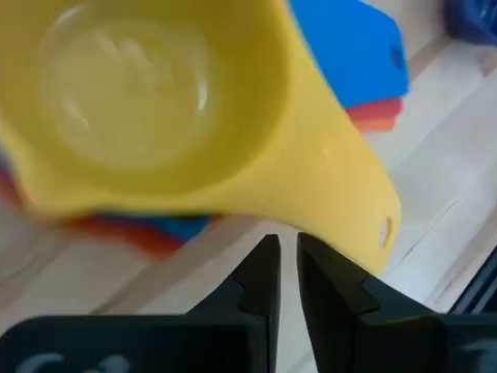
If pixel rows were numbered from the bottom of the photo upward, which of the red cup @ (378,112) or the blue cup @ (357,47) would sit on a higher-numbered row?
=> the blue cup
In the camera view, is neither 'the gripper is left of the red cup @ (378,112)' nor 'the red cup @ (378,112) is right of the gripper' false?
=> yes
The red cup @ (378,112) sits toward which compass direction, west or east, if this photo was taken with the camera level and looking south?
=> west
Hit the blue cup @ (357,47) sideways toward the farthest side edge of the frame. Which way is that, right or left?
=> left
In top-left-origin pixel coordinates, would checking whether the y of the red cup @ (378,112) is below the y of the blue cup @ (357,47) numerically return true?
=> no
